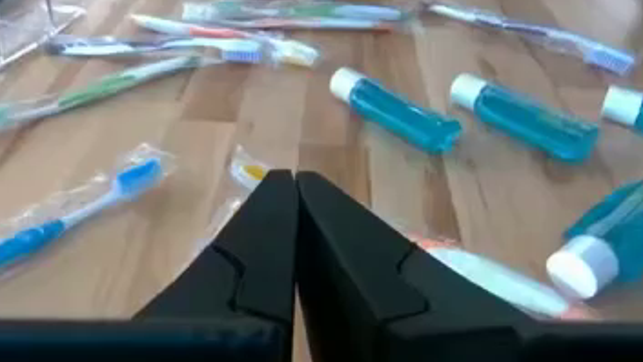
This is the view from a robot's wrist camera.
Tearing strips off a print of this image starting at its top, which of the white cap seen at <583, 264> or the blue bottle seen at <547, 128> is torn away first?

The blue bottle.

To look directly at the white cap seen at <583, 264>, should a person facing the camera head-on turn left or right?

Left.

